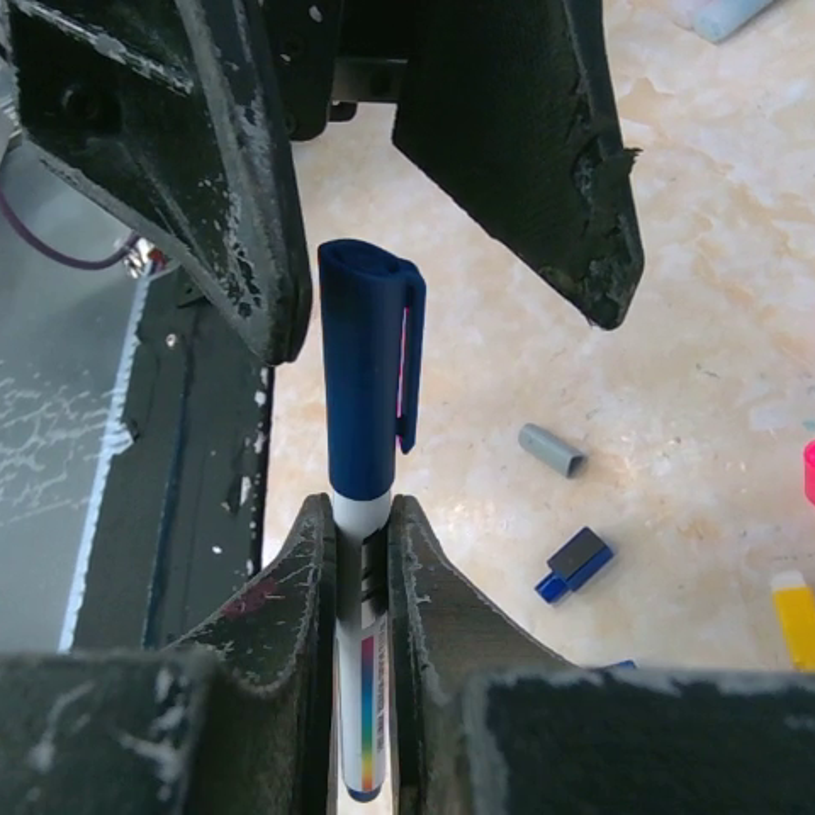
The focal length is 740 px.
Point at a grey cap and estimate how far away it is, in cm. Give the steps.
Position in the image: (550, 450)
Edges: (520, 429), (581, 470)
Span in pixels = √((581 - 520)² + (470 - 429)²) = 73 px
Actual span ≈ 3.2 cm
Depth = focal length · actual span / span in pixels = 740 · 3.2 / 73 = 32.4 cm
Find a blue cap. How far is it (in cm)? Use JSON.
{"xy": [578, 562], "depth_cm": 28.8}
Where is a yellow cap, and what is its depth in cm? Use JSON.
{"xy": [798, 620], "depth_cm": 24.4}
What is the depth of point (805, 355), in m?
0.299
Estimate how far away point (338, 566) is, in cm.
10.5
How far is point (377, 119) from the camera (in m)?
0.535
